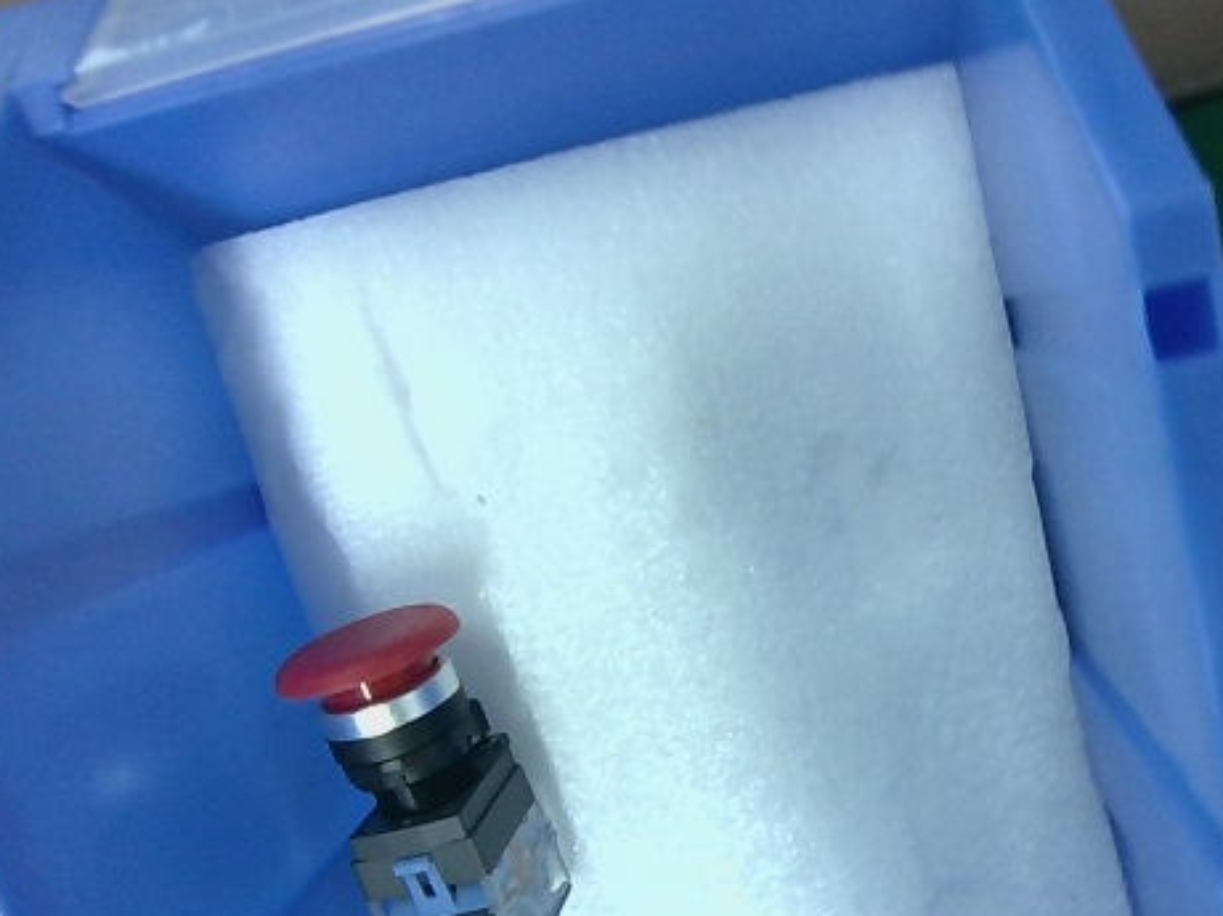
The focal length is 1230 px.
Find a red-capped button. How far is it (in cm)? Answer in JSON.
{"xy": [364, 665], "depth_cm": 24.2}
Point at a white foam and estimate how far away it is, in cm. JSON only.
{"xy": [659, 402], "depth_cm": 25.8}
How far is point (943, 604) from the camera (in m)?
0.26
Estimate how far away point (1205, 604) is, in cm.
16.9
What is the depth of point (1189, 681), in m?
0.18
